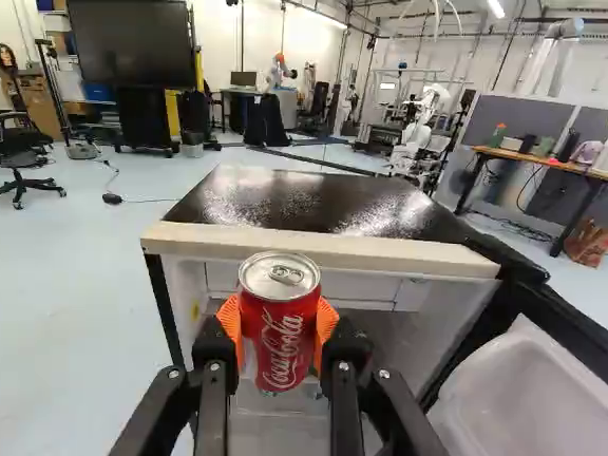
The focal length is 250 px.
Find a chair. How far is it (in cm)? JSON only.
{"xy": [18, 149], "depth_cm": 185.2}
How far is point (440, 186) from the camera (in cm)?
325.0
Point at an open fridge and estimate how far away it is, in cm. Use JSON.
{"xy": [336, 251], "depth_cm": 30.3}
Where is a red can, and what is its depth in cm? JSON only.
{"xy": [280, 327], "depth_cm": 17.0}
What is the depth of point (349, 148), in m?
6.08
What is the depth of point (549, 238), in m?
2.58
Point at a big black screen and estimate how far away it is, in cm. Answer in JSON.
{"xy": [133, 48], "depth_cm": 296.1}
